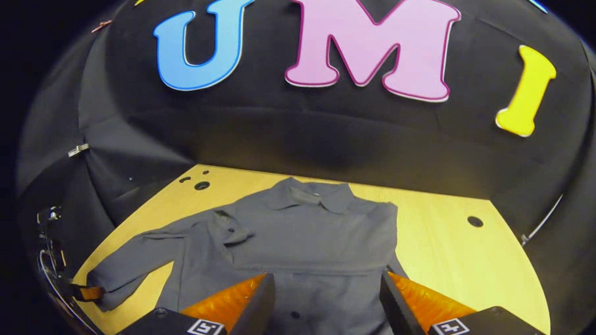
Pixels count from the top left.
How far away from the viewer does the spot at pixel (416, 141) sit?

about 46.6 centimeters

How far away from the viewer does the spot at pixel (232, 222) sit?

about 43.8 centimeters

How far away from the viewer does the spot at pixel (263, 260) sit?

about 35.1 centimeters

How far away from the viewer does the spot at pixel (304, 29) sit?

about 34.7 centimeters

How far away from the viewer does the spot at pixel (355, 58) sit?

about 37.0 centimeters

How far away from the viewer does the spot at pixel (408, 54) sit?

about 33.0 centimeters

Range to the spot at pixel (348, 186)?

about 59.6 centimeters

